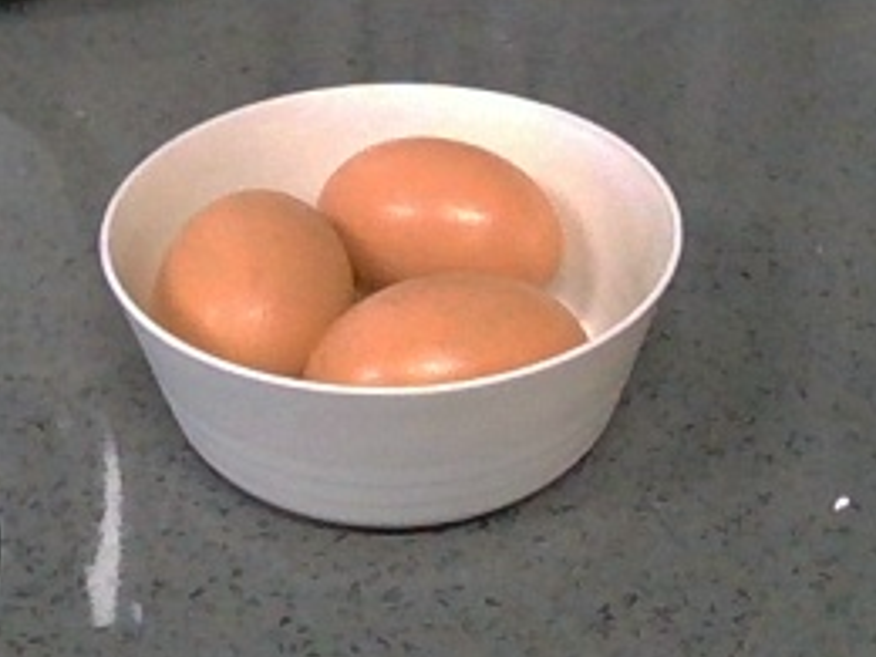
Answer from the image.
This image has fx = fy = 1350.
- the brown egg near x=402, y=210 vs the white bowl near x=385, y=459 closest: the white bowl
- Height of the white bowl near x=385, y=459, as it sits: 4.6 centimetres
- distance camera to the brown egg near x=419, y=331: 25.0 centimetres
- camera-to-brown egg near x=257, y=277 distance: 27.3 centimetres
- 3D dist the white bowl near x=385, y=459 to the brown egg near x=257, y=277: 5.1 centimetres
